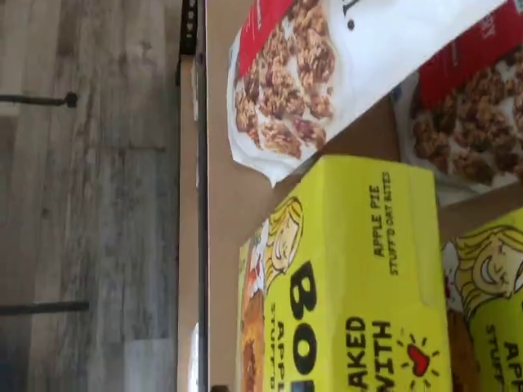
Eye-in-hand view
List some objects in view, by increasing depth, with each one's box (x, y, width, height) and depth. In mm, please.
- yellow snack box: [235, 156, 216, 236]; 174 mm
- yellow snack box: [442, 209, 81, 183]; 252 mm
- granola bag: [226, 0, 277, 185]; 257 mm
- granola bag: [392, 0, 131, 205]; 318 mm

